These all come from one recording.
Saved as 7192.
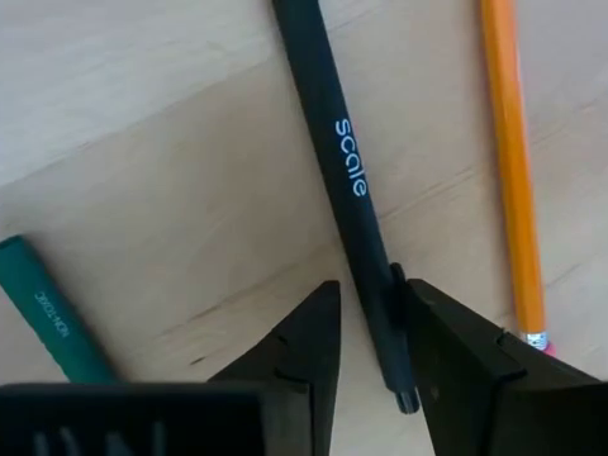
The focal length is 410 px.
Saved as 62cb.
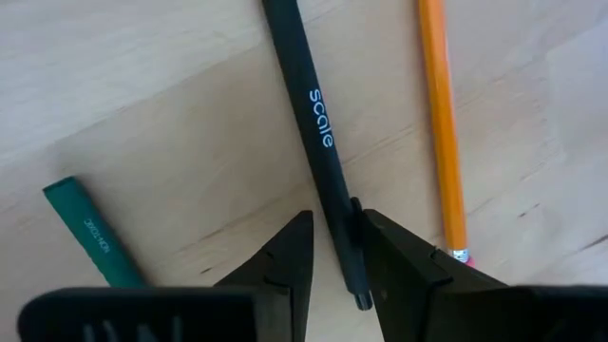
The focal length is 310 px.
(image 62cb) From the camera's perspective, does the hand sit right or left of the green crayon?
right
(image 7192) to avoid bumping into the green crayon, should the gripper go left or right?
right
